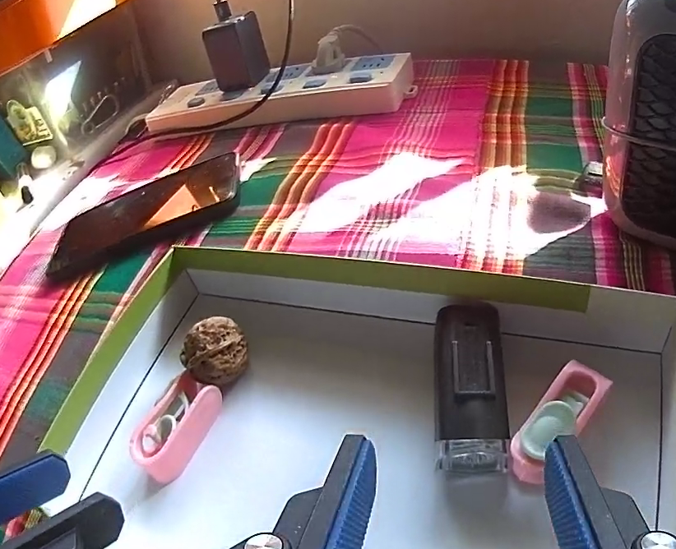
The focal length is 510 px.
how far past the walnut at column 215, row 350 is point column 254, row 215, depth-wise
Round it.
Point column 254, row 215 is 4in farther back.
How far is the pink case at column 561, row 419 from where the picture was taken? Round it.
About 6in from the camera.
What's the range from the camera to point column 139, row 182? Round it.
Approximately 16in.
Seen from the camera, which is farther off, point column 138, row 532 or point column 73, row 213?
Point column 73, row 213, it's more distant.
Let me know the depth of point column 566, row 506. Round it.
3in from the camera.
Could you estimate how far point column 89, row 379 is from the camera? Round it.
It's roughly 8in from the lens.
